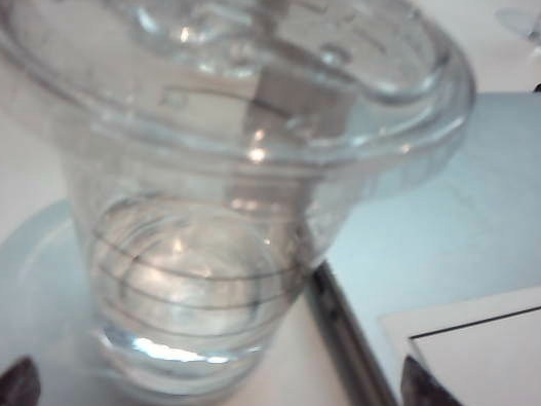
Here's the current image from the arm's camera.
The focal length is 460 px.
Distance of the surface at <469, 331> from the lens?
about 6.3 inches
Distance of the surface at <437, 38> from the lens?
about 16.2 inches
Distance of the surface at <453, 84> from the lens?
about 13.8 inches
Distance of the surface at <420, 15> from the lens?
about 17.0 inches
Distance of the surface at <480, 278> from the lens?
about 7.0 inches
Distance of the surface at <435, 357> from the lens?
about 5.9 inches
